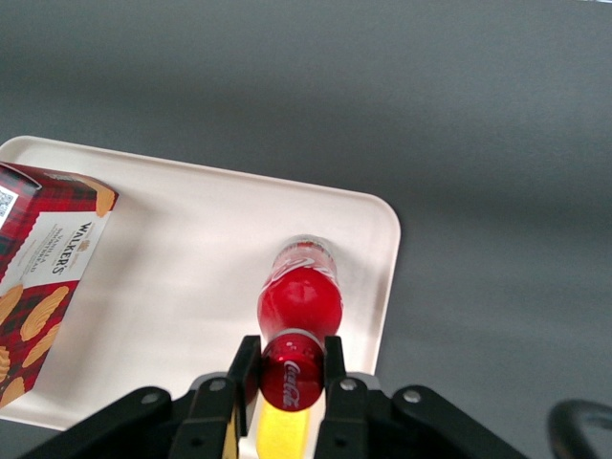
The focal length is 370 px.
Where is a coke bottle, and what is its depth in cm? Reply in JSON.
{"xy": [298, 308], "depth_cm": 18.6}
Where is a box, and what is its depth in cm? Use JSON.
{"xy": [43, 288], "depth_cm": 31.3}
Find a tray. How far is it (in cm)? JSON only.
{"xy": [192, 269], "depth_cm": 34.7}
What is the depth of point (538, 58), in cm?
32.7
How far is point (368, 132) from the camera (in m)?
0.34
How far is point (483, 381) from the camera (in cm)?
33.5
